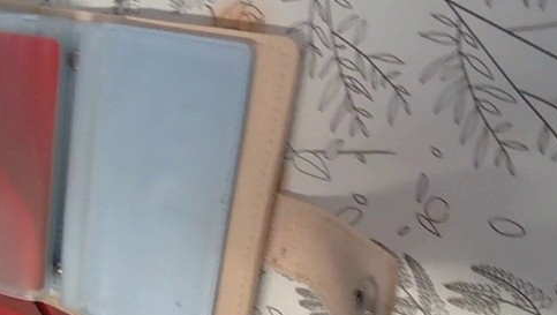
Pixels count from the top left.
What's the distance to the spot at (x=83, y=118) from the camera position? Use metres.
0.16 m.

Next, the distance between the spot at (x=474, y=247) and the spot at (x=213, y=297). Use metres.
0.07 m.

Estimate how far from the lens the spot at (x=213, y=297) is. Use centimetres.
14 cm.

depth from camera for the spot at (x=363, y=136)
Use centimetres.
13 cm.

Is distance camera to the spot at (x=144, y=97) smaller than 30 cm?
Yes.

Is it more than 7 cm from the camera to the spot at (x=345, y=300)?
Yes.

